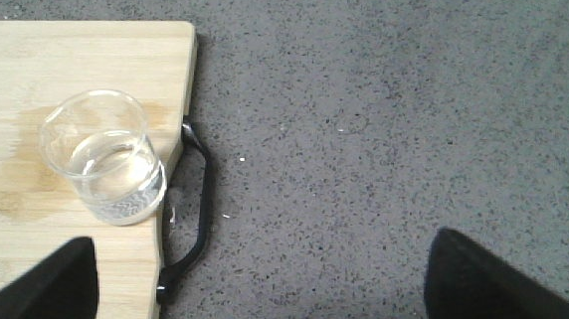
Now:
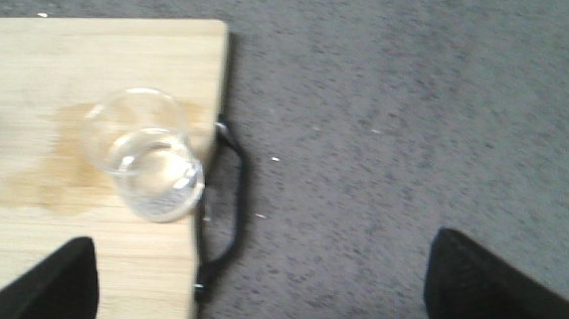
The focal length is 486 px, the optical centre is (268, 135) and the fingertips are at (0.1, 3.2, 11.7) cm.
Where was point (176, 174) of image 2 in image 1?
[138, 176]
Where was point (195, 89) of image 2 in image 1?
[161, 91]
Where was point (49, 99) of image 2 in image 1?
[10, 103]
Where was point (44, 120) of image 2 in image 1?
[4, 125]
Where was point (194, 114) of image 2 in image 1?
[160, 116]
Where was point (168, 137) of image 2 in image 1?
[131, 139]
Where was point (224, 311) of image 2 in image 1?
[187, 312]
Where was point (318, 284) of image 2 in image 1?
[282, 282]
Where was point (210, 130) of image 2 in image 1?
[175, 132]
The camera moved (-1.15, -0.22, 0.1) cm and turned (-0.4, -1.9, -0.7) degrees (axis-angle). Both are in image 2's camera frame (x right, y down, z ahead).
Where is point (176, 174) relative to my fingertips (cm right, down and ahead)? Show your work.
Same point in image 1: (138, 176)
Lens distortion: small
Corrected for the turn = (138, 176) rotated by (0.4, 1.9, 0.7) degrees = (155, 171)
Disparity in x = 155 - 176 = -21 px
Pixels from centre = 155 - 268 = -113 px
Depth = (focal length * move right - pixels from centre * move ahead) / disparity = (486 * (-1.15) - (-113) * 0.1) / (-21) = (-558.9 - (-11.3)) / (-21) = -547.6 / (-21) = 26.1 cm
Right of the camera = (x - centre x) * depth / focal length = (176 - 268) * 26.1 / 486 = -4.9 cm
Down from the camera = (y - centre y) * depth / focal length = (174 - 135) * 26.1 / 486 = 2.1 cm
From the fingertips = (right, down, depth) - fingertips = (-4.9, 2.1, 26.1) - (0.1, 3.2, 11.7) = (-5.0, -1.1, 14.4) cm
Is that point where the fingertips would close? no
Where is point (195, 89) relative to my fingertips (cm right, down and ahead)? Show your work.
Same point in image 1: (161, 91)
Lens distortion: small
Corrected for the turn = (161, 91) rotated by (0.4, 1.9, 0.7) degrees = (178, 87)
Disparity in x = 178 - 195 = -17 px
Pixels from centre = 178 - 268 = -90 px
Depth = (focal length * move right - pixels from centre * move ahead) / disparity = (486 * (-1.15) - (-90) * 0.1) / (-17) = (-558.9 - (-9)) / (-17) = -549.9 / (-17) = 32.3 cm
Right of the camera = (x - centre x) * depth / focal length = (195 - 268) * 32.3 / 486 = -4.9 cm
Down from the camera = (y - centre y) * depth / focal length = (89 - 135) * 32.3 / 486 = -3.1 cm
From the fingertips = (right, down, depth) - fingertips = (-4.9, -3.1, 32.3) - (0.1, 3.2, 11.7) = (-5.0, -6.3, 20.6) cm
Is that point where the fingertips would close? no
